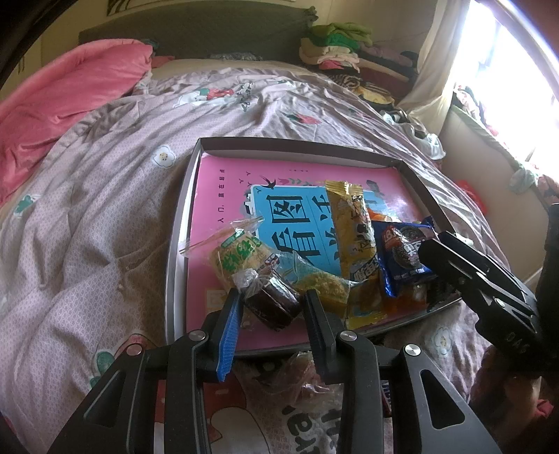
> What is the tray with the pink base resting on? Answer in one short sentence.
The tray is resting on a bed with a patterned grey sheet.
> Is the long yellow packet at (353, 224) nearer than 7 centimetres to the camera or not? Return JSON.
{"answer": false}
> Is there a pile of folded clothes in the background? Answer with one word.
Yes
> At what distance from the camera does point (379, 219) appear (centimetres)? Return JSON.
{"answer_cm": 18.9}
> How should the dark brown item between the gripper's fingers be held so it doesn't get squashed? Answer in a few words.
Gently, with a light grip
